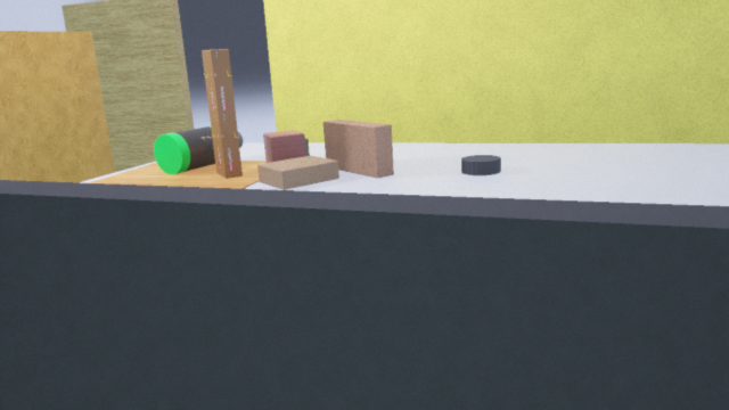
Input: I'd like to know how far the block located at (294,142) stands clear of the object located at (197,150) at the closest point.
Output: 7.3 cm
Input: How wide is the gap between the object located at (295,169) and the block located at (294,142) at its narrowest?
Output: 3.1 cm
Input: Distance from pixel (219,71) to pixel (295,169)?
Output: 17.2 cm
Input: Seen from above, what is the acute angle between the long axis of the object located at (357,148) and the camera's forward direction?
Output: 36 degrees
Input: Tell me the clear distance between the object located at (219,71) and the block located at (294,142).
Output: 4.3 cm
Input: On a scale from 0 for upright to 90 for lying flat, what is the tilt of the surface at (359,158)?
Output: 0 degrees
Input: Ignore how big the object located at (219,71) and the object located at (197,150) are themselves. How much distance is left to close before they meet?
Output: 3.8 cm
